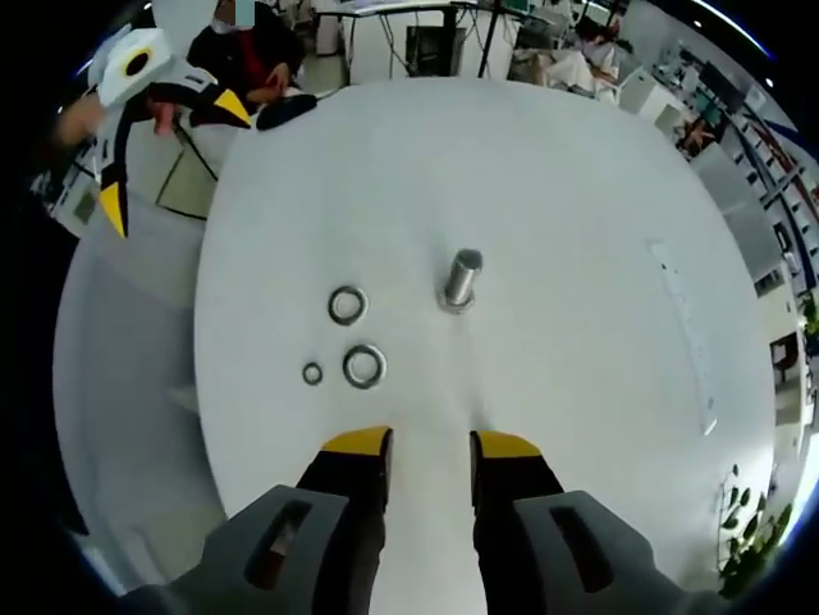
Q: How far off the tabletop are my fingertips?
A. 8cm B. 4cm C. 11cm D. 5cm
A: A.
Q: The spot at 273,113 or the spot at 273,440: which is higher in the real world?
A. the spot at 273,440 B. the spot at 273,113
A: B.
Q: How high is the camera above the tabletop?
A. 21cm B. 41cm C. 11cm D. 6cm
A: A.
